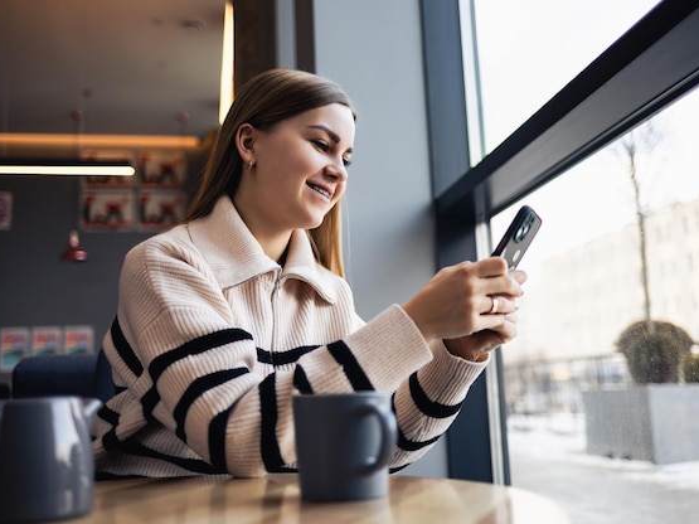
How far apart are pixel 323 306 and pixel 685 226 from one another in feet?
2.10

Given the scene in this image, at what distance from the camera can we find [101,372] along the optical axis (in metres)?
1.73

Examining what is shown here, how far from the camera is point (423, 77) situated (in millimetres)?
2273

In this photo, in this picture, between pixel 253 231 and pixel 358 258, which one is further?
pixel 358 258

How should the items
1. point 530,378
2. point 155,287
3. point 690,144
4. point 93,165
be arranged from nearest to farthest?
point 155,287 → point 690,144 → point 530,378 → point 93,165

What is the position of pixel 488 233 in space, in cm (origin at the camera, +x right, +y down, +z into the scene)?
(38, -8, 211)

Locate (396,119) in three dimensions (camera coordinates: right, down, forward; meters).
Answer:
(0.14, -0.42, 2.22)

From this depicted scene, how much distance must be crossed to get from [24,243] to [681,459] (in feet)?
21.6

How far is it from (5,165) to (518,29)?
4.10m

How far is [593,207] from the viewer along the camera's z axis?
5.29 feet

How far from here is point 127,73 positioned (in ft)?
18.8

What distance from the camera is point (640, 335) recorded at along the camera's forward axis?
1.43 metres

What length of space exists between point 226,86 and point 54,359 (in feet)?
10.5

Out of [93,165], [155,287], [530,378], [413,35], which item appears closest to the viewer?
[155,287]

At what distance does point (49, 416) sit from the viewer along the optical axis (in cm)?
60

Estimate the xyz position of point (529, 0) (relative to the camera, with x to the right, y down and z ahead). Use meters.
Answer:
(0.46, -0.66, 1.94)

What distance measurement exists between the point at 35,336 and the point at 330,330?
19.9ft

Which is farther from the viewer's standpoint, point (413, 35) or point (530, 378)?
point (413, 35)

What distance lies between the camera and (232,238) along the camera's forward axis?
3.88 feet

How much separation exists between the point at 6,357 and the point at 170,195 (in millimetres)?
2028

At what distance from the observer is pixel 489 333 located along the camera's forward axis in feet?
3.34

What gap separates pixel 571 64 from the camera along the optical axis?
1.71 meters

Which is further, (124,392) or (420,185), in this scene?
(420,185)
